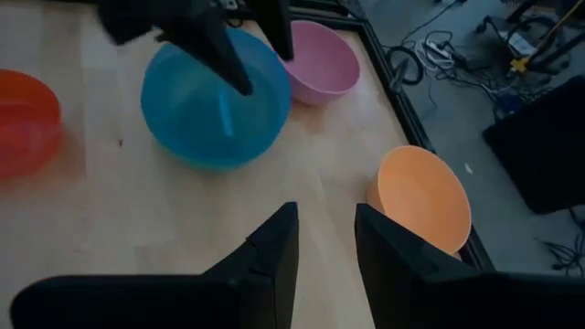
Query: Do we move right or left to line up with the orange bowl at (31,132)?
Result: Left, no doubt.
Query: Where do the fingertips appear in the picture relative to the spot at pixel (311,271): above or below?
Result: In the picture, the fingertips are above the spot at pixel (311,271).
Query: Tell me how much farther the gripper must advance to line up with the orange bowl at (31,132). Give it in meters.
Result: 0.24 meters ahead.
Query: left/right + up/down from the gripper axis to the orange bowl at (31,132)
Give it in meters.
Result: Shift 0.32 meters to the left and 0.03 meters down.
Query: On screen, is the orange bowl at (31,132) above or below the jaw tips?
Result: The orange bowl at (31,132) appears above the jaw tips in the photo.
